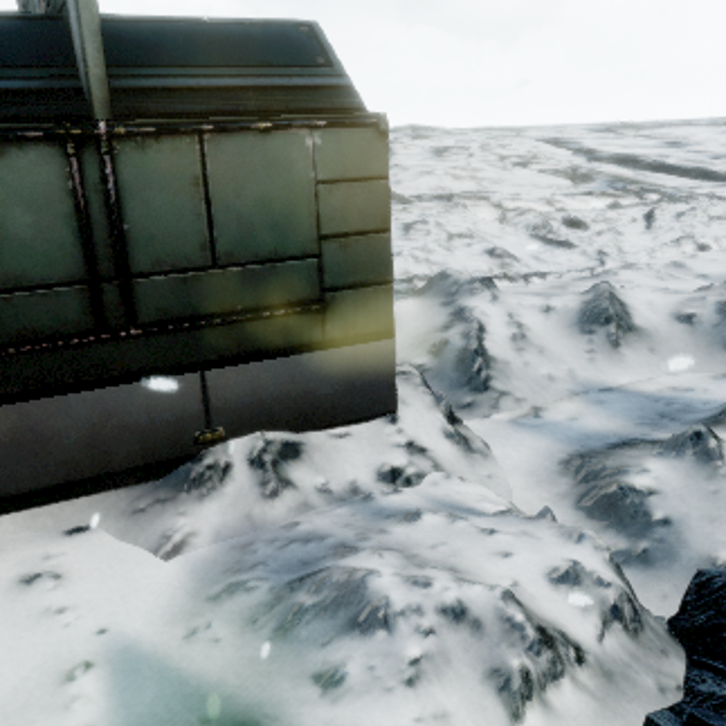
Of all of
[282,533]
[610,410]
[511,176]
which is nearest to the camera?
[282,533]

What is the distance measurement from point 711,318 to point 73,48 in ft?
26.3

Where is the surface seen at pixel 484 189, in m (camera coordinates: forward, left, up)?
(21.93, -3.48, 5.00)

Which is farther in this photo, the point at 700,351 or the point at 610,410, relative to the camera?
the point at 700,351

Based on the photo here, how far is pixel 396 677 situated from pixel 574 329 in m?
6.77

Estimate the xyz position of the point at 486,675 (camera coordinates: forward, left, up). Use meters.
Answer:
(3.45, -0.60, -1.53)

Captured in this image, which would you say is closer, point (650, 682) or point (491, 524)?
point (650, 682)

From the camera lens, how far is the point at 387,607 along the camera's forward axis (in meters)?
3.65

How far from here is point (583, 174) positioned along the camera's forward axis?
2408 centimetres

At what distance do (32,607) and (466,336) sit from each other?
5.79 meters

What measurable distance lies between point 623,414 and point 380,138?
3.68 m

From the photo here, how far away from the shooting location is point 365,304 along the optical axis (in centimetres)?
631

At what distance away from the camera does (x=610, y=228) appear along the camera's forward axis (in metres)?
16.1

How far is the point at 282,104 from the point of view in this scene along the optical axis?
6.02 meters

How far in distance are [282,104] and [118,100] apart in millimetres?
1314

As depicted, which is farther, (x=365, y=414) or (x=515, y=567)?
(x=365, y=414)

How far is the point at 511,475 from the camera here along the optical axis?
633 centimetres

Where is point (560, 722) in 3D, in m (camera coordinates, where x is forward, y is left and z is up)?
(3.45, -0.95, -1.75)

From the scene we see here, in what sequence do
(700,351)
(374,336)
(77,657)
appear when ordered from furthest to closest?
(700,351)
(374,336)
(77,657)

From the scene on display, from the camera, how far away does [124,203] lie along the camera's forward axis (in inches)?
204

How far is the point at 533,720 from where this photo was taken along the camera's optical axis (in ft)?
11.2

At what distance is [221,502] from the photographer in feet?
18.0

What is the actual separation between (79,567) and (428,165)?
75.2 feet
